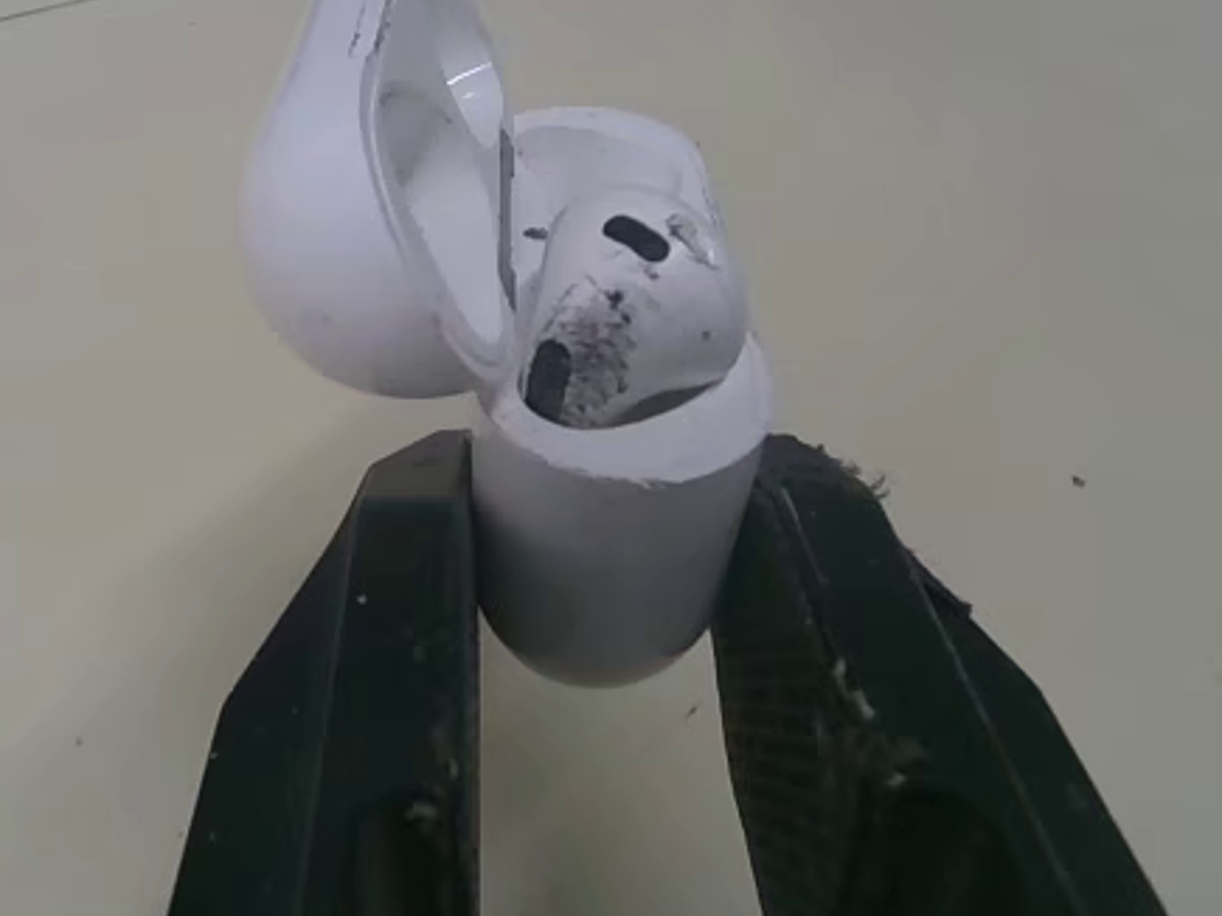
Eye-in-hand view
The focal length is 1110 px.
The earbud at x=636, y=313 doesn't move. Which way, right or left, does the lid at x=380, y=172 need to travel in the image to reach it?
right
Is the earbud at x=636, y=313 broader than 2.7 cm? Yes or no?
no
